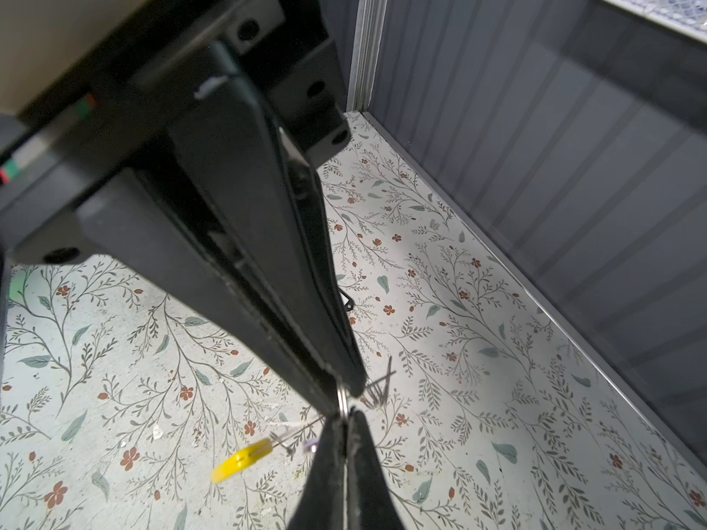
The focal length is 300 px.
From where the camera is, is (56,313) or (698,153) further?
(56,313)

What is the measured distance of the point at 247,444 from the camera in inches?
13.32

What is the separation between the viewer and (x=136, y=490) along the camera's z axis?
0.30m

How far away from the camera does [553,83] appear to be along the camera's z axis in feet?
1.39

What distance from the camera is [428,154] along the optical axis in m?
0.68

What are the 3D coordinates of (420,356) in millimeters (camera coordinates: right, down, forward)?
(94, 121, 426)

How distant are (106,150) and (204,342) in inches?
14.89

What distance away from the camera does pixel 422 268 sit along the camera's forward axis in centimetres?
51.5

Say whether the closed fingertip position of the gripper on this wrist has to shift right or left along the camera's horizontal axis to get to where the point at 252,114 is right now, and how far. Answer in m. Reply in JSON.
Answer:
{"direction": "left", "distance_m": 0.019}

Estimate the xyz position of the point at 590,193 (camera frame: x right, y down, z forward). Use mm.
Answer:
(338, -96, 429)

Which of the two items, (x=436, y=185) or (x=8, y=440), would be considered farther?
(x=436, y=185)

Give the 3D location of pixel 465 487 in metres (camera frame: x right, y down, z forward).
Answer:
(0.127, 0.237, 0.347)

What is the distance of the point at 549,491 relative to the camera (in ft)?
1.17

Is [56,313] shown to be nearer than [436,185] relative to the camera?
Yes

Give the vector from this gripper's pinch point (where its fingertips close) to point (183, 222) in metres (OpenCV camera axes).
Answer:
(-0.037, -0.058, -0.025)

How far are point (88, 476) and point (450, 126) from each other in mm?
729

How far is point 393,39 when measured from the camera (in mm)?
659

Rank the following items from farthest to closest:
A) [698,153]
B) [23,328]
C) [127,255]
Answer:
[23,328]
[698,153]
[127,255]

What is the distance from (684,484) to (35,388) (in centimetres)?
78.5

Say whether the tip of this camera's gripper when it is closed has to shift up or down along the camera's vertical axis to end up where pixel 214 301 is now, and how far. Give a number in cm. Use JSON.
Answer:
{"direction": "up", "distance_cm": 4.0}

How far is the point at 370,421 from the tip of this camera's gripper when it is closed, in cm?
30.5

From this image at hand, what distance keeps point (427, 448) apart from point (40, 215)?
0.40 metres

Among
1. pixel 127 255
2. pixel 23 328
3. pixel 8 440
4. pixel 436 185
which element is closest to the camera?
pixel 127 255

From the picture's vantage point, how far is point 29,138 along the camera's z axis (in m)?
0.07

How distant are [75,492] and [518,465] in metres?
0.48

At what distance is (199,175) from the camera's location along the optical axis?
6.7cm

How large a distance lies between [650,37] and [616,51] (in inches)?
1.19
